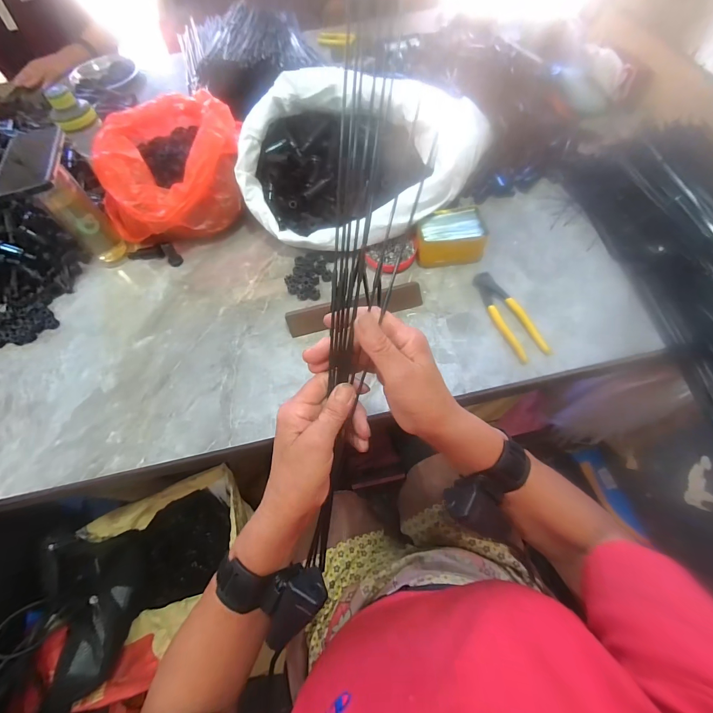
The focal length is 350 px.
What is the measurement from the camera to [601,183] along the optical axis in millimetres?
613

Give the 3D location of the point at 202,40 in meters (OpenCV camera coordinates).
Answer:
(-0.475, -0.980, 1.068)

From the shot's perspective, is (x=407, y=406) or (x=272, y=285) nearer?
(x=407, y=406)

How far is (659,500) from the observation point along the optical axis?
109.9 centimetres

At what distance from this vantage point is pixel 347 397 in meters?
0.32

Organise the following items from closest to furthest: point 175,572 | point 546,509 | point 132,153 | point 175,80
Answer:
point 546,509
point 132,153
point 175,572
point 175,80

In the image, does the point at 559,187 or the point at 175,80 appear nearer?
the point at 559,187

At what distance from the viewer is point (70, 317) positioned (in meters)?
0.61

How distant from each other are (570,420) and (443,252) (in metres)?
0.64

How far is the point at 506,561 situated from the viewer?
0.49 m

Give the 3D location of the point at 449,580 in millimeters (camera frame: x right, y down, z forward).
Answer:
(113, 270, 421)

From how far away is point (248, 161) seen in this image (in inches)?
23.33

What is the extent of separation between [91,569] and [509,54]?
4.205 feet

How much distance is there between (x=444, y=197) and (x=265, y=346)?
15.22 inches

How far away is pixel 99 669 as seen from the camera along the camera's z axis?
1.838 ft

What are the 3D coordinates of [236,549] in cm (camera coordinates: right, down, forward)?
(-10.4, 16.7, 30.6)

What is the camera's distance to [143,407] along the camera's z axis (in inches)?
20.48

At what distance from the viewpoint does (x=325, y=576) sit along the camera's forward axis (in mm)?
526

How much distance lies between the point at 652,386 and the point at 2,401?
3.748 ft

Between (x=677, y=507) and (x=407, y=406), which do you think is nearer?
(x=407, y=406)

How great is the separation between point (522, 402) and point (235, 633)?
1.08m

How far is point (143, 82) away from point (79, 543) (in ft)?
3.86

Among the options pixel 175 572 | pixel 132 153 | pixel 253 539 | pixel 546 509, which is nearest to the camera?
pixel 253 539
